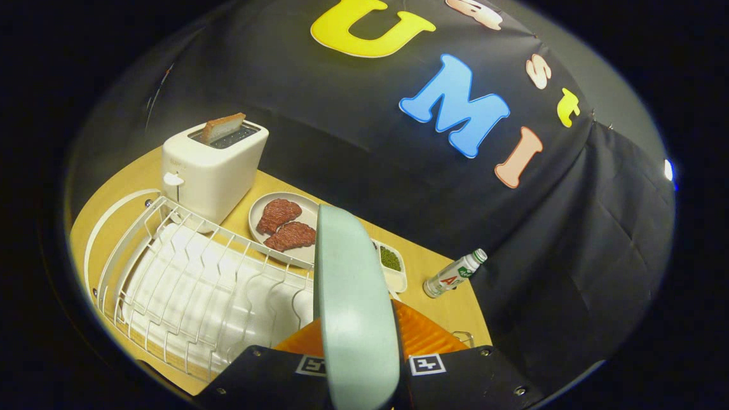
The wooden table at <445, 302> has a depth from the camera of 49.9 centimeters.
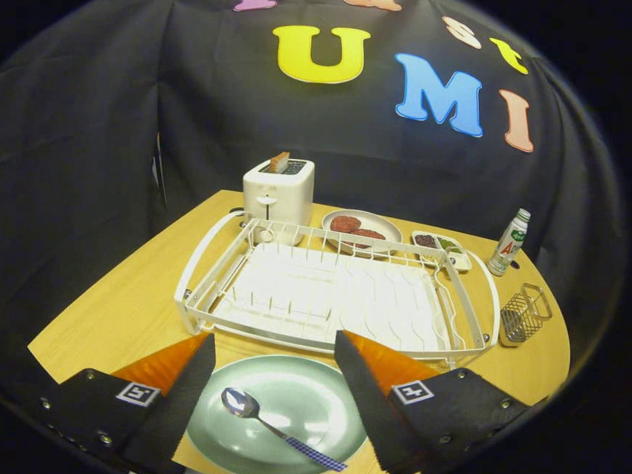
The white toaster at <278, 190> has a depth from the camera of 43.1 centimeters.
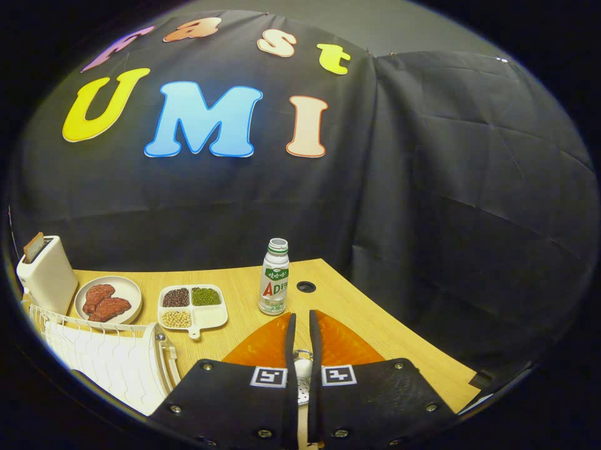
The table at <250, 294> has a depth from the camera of 49.0 centimeters.
